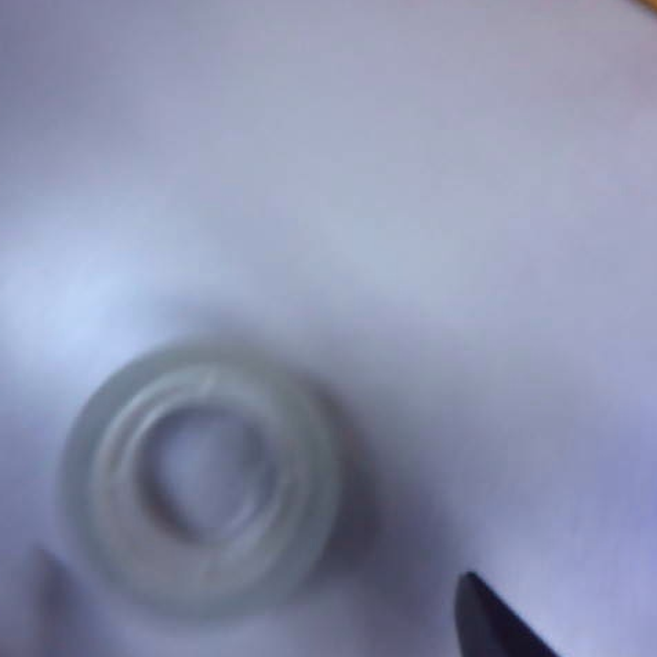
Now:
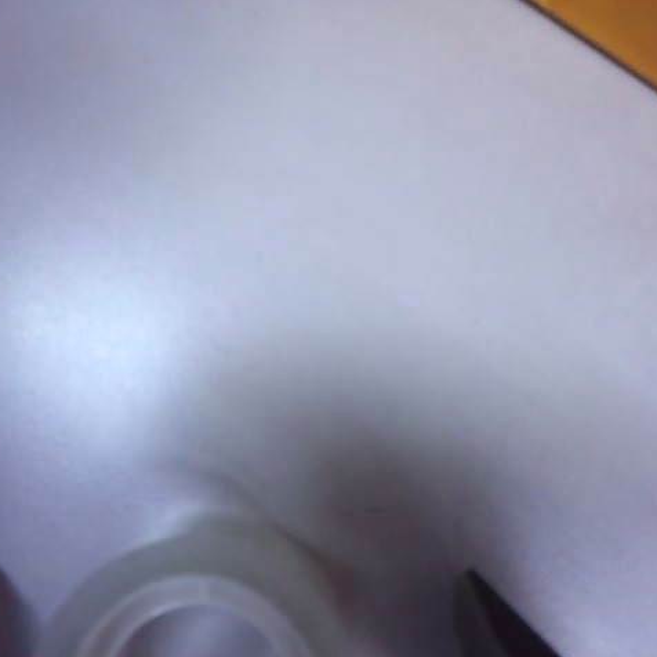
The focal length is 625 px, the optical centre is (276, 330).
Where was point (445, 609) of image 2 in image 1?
on the gripper
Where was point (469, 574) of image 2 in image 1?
on the gripper
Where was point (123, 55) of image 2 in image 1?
out of view
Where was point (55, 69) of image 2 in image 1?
out of view
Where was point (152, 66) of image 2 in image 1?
out of view
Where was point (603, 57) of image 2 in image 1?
out of view
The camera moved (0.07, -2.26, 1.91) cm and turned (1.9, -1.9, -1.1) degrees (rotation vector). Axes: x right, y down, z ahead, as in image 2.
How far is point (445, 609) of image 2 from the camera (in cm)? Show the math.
In image 1: it moves with the camera, so can't triangulate
Estimated depth ≈ 10.2 cm
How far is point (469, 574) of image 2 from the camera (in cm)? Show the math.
In image 1: it moves with the camera, so can't triangulate
Estimated depth ≈ 9.4 cm
